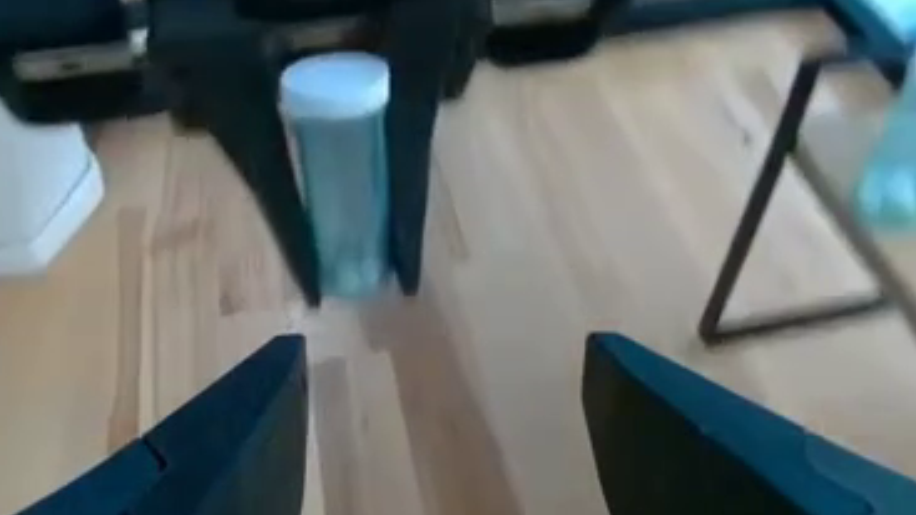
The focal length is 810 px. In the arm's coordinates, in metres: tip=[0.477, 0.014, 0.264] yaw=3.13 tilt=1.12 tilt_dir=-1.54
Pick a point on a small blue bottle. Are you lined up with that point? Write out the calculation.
Small blue bottle: at (334, 85)
Spot straight below the gripper: below the image
Offset right in the image: about -0.023 m
Offset up in the image: about 0.095 m
Image right, in the arm's axes = (cos(yaw), sin(yaw)) = (cos(3.13), sin(3.13)) = (-1.000, 0.012)
Image up, in the arm's axes = (-sin(yaw), cos(yaw)) = (-0.012, -1.000)
Move = offset right * image right + offset up * image up = -0.023 * (-1.000, 0.012) + 0.095 * (-0.012, -1.000) = (0.022, -0.095) m
Goal = tip + move = (0.477, 0.014) + (0.022, -0.095) = (0.499, -0.081) m
Distance to move = sqrt(0.022^2 + (-0.095)^2) = 0.098 m
Lined up (within 0.02 m)? 0.098 >= 0.02, so no
